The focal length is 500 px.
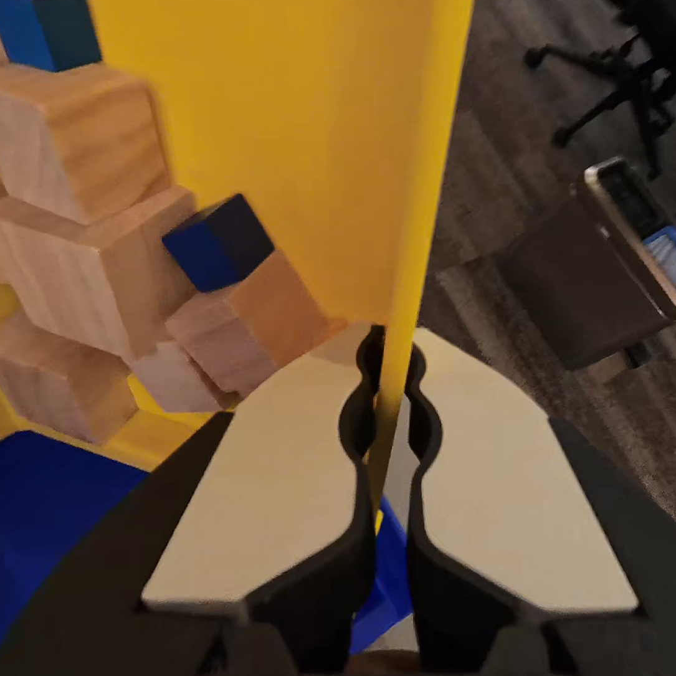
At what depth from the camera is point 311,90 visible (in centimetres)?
17.0

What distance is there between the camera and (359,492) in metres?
0.077

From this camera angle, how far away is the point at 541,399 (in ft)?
4.318

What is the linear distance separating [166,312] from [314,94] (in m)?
0.104

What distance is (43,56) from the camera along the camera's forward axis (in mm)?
186

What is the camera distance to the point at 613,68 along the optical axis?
5.883 ft

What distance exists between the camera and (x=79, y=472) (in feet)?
1.069

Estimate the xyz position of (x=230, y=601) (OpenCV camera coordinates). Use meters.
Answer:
(-0.013, 0.033, 0.063)

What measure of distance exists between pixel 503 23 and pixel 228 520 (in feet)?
7.941

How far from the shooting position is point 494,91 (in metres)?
1.816

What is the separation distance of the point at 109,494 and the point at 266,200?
0.227 m

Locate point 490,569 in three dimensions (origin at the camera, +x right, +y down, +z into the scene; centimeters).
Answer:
(2.1, 3.1, 6.3)

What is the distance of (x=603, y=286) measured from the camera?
1193 millimetres

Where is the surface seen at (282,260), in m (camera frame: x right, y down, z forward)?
(-0.020, -0.030, 0.205)

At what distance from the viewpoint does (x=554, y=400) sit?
132.6 centimetres
